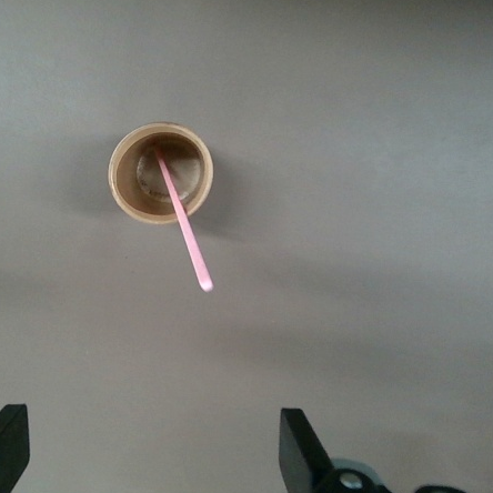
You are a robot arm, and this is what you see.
1. Point to a stick, then give the depth in meters. Answer 'null' if you can't see it.
(x=182, y=218), 0.34 meters
